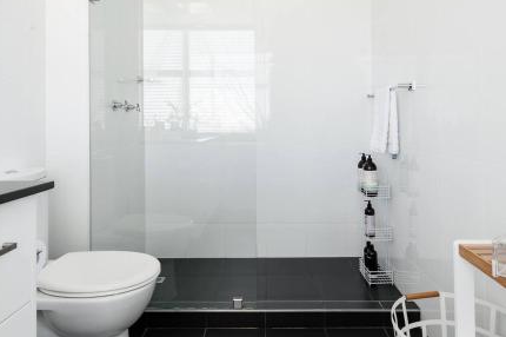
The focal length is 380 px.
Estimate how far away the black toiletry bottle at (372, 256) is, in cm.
246.7
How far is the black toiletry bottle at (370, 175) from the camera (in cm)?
238.1
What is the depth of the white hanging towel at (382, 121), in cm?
215.6
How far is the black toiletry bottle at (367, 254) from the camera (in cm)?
250.8
